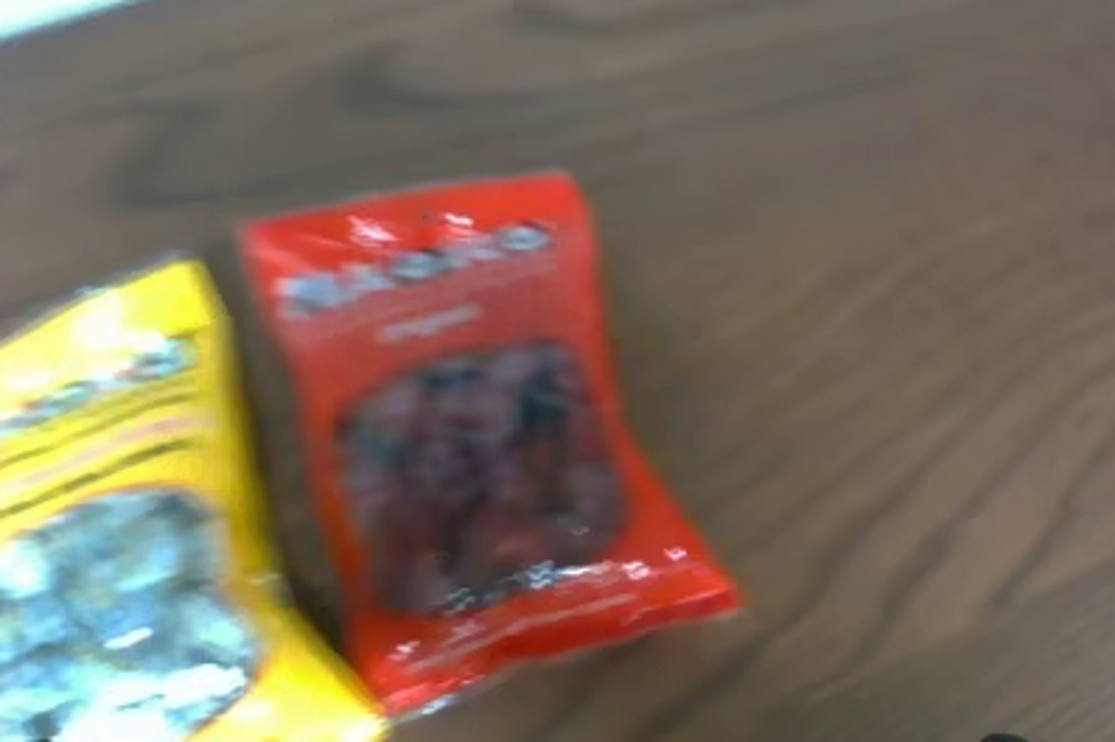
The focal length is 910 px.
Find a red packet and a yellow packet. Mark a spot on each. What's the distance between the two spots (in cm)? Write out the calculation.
Red packet: at (522, 555), depth: about 25.2 cm
Yellow packet: at (60, 474), depth: about 25.9 cm
Gap across the image: about 13.4 cm
Depth gap = 25.9 - 25.2 = 0.7 cm
Straight-line distance = sqrt(gap across the image^2 + depth gap^2) = sqrt(13.4^2 + 0.7^2) = 13.4 cm
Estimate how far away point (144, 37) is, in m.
0.35
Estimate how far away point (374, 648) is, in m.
0.25
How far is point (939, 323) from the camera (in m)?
0.31
